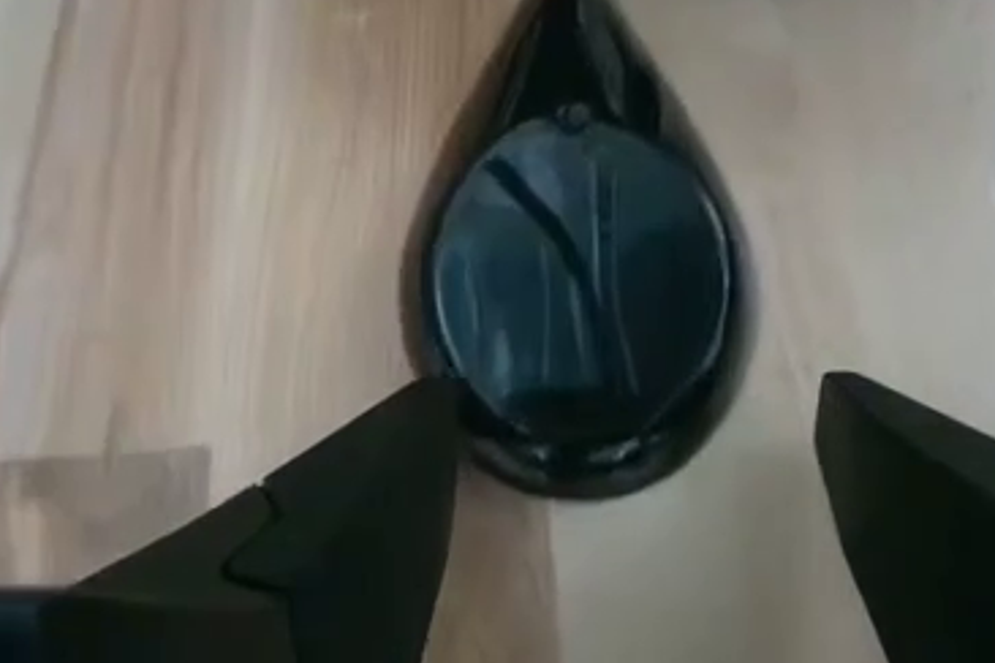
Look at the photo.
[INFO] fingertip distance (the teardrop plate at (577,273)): 20 millimeters
